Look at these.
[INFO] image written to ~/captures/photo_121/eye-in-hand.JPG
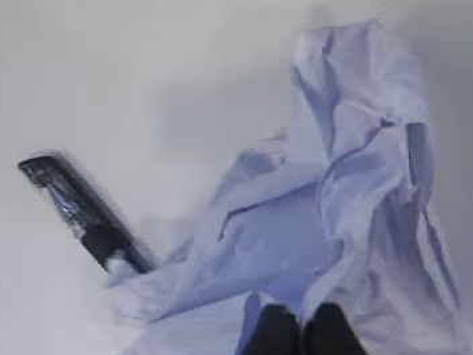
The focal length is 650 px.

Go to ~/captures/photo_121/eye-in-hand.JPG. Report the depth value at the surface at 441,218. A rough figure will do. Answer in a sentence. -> The camera's distance to the surface at 441,218 comes out to 0.20 m.
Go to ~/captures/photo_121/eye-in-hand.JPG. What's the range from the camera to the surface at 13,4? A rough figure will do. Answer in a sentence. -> The camera is separated from the surface at 13,4 by 0.26 m.
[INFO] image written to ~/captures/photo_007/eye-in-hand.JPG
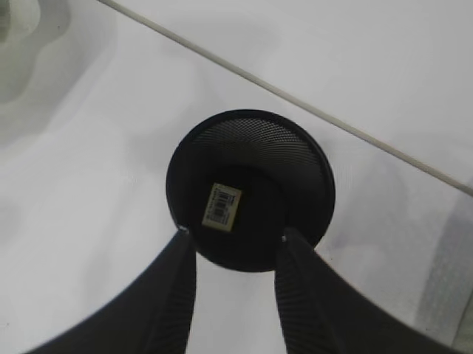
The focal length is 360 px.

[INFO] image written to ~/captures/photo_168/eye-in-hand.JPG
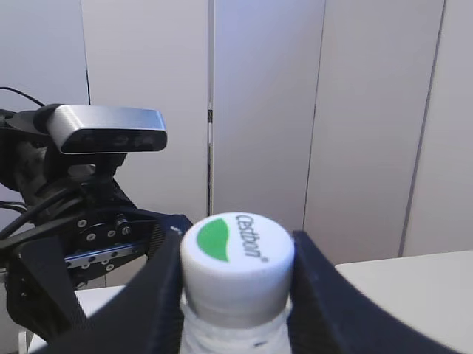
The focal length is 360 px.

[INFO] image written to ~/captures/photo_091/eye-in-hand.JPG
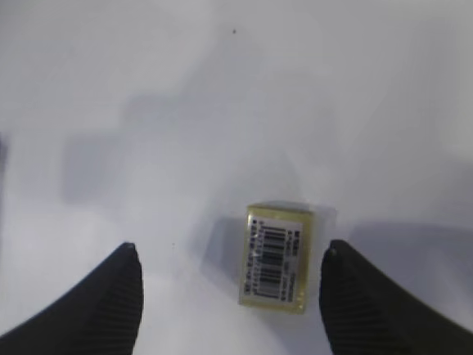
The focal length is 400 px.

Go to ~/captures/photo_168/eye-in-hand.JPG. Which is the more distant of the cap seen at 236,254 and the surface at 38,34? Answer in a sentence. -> Of the cap seen at 236,254 and the surface at 38,34, the camera is farther from the surface at 38,34.
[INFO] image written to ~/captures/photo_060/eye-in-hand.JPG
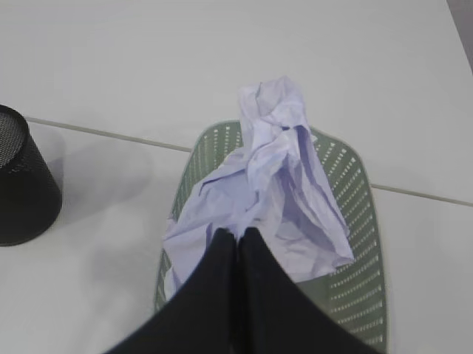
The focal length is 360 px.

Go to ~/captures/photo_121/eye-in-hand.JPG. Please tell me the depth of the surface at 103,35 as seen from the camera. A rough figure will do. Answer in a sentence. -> In camera coordinates, the surface at 103,35 has a depth of 0.25 m.
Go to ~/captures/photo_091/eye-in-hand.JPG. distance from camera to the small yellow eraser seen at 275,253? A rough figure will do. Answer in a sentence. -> From where the picture was taken, the small yellow eraser seen at 275,253 is about 0.12 m away.
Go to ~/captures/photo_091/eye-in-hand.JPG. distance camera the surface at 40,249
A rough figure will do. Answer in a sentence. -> Relative to the camera, the surface at 40,249 sits at a depth of 0.15 m.
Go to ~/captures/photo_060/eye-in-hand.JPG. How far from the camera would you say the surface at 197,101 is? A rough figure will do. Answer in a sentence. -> The distance from the camera to the surface at 197,101 is 0.46 m.
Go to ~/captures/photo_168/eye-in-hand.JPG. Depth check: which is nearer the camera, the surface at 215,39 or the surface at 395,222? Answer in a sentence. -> In the depth comparison of the surface at 215,39 and the surface at 395,222, the closer one is the surface at 215,39.
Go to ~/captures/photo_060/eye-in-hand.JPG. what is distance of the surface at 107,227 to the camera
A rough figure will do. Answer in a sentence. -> The picture puts the surface at 107,227 at a depth of 0.35 m.
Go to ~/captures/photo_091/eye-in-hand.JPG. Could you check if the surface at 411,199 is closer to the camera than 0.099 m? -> No.
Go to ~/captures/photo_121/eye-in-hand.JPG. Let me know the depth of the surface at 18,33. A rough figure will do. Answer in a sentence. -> The camera is separated from the surface at 18,33 by 0.26 m.
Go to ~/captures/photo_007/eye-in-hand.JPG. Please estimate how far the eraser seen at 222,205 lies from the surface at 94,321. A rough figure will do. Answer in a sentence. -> As the crow flies, the eraser seen at 222,205 to the surface at 94,321 is 0.19 m.
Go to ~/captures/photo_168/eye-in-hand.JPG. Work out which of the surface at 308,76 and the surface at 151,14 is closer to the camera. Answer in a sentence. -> The nearer to the camera, of the surface at 308,76 and the surface at 151,14, is the surface at 151,14.
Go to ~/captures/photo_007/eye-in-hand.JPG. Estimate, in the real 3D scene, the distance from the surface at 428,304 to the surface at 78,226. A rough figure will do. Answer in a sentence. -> From the surface at 428,304 to the surface at 78,226 it is 0.26 m.
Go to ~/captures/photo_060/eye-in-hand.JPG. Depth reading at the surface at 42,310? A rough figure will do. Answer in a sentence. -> The estimated depth of the surface at 42,310 from the camera is 0.30 m.
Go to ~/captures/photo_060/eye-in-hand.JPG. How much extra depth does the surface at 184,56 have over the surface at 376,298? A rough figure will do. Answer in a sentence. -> Subtracting the depth of the surface at 376,298 from that of the surface at 184,56 gives 0.26 m.
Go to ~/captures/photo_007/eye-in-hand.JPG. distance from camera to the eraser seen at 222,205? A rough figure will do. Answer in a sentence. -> The eraser seen at 222,205 sits 0.26 m from the camera.
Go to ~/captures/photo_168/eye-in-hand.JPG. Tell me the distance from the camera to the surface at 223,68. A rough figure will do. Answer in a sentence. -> The picture puts the surface at 223,68 at a depth of 1.31 m.
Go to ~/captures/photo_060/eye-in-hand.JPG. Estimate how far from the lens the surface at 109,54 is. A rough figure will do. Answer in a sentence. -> The distance from the camera to the surface at 109,54 is 0.50 m.
